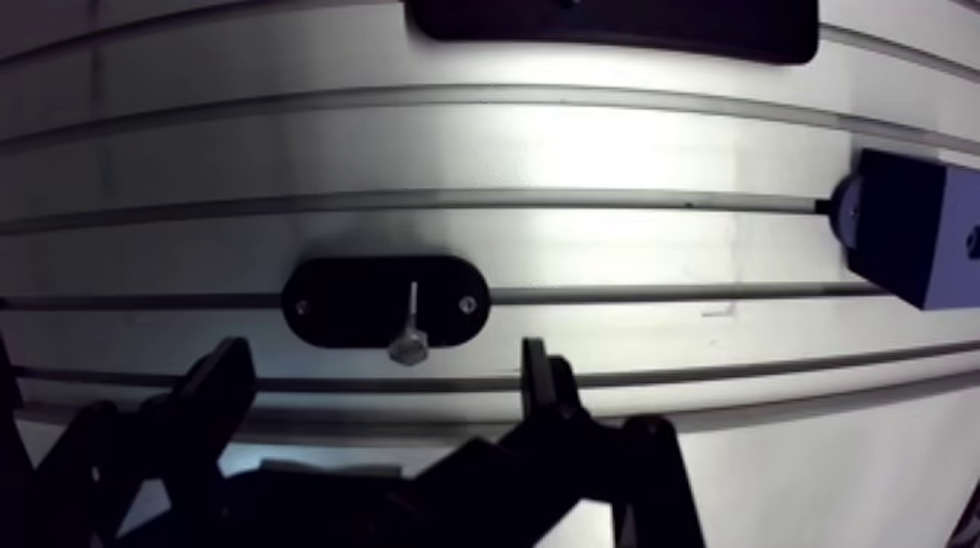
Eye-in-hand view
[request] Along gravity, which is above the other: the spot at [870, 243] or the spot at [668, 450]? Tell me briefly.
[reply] The spot at [668, 450] is higher.
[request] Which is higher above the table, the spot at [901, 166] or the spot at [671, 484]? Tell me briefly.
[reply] It's the spot at [671, 484].
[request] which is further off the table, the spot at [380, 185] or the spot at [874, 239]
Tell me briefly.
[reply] It's the spot at [874, 239].
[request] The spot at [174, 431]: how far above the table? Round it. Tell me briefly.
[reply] Its height is 16cm.
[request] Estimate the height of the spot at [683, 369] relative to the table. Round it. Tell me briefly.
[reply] It's 0cm up.
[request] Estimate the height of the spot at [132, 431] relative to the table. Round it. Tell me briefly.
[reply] It's 16cm up.
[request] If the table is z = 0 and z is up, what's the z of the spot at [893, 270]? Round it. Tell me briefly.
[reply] It's 4cm up.
